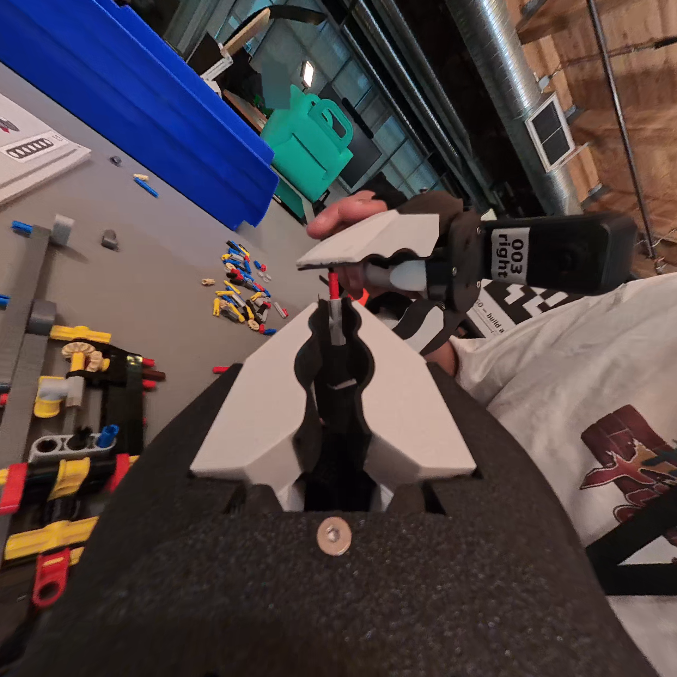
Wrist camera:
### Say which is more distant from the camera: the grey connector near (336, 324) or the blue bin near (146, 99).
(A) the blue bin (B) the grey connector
(A)

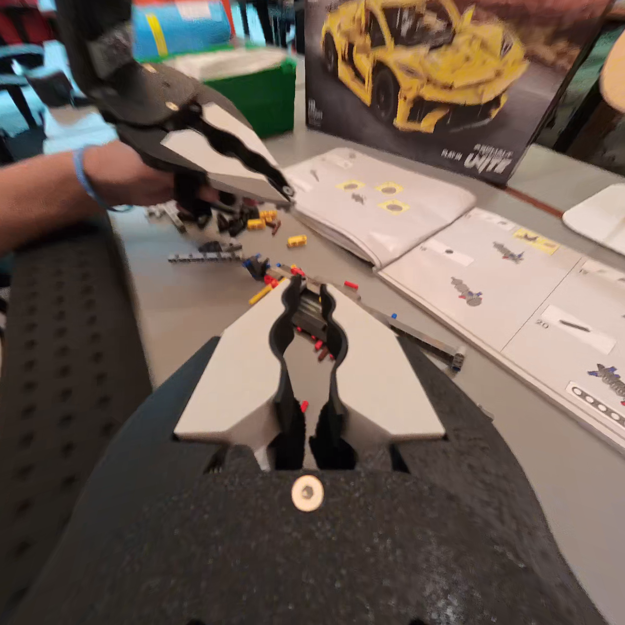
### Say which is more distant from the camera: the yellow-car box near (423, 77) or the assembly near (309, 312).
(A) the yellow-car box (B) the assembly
(A)

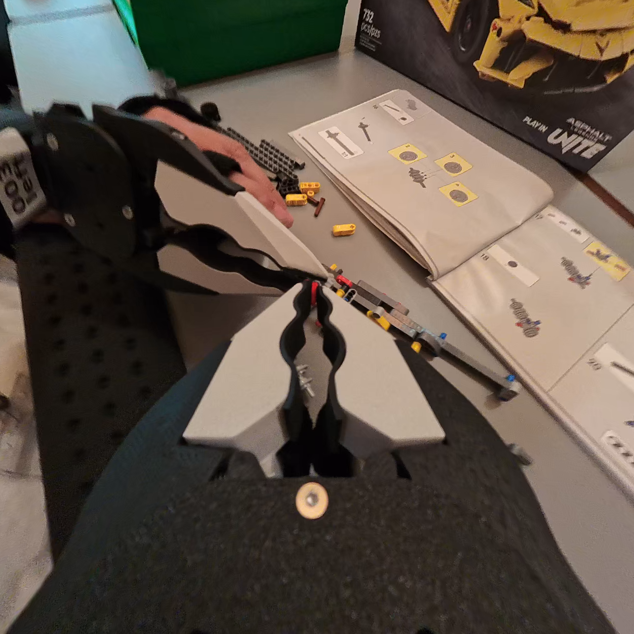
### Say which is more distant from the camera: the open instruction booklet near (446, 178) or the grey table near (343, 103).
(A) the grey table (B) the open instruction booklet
(A)

